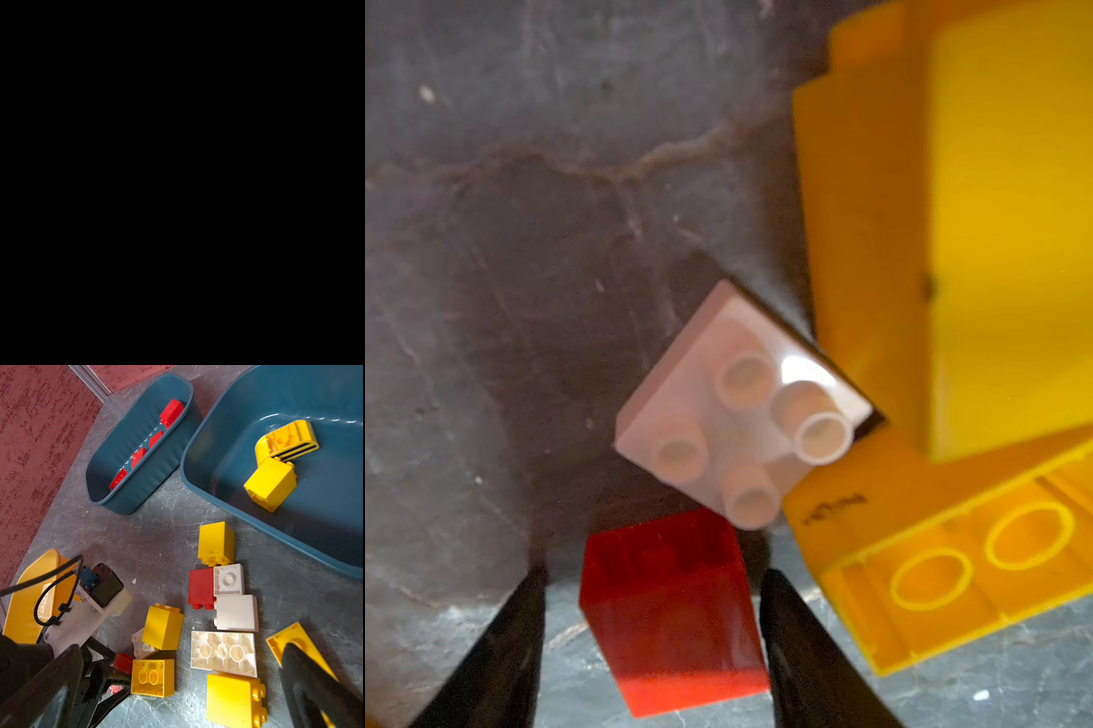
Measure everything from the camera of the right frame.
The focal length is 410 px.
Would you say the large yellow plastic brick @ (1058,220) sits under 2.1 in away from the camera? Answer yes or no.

yes

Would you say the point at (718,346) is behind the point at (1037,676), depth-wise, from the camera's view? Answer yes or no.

no

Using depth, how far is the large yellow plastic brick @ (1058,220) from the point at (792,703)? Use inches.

The estimated distance from the point at (792,703) to the large yellow plastic brick @ (1058,220) is 3.4 in.

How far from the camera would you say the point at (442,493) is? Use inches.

The estimated depth of the point at (442,493) from the camera is 2.9 in.

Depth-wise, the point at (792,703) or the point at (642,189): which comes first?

Between the point at (792,703) and the point at (642,189), the one more in the foreground is the point at (642,189).

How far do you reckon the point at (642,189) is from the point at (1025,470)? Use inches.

The estimated distance from the point at (1025,470) to the point at (642,189) is 2.6 in.

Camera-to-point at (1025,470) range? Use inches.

The distance between the camera and the point at (1025,470) comes out to 2.6 in.

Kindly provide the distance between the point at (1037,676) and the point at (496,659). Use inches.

The 3D distance between the point at (1037,676) and the point at (496,659) comes to 6.0 in.

